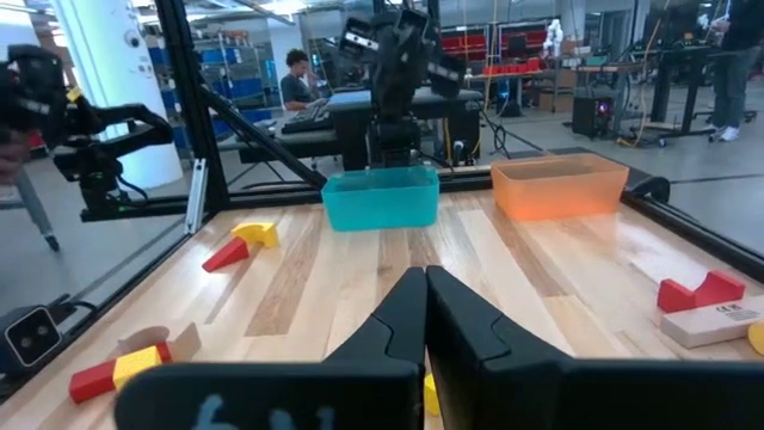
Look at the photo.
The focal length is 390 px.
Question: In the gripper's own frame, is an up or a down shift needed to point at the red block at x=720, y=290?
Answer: Down

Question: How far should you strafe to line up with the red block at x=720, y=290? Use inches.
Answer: Right: 11.9 in

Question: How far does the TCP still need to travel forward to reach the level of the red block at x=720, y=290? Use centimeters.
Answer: 22.0 cm

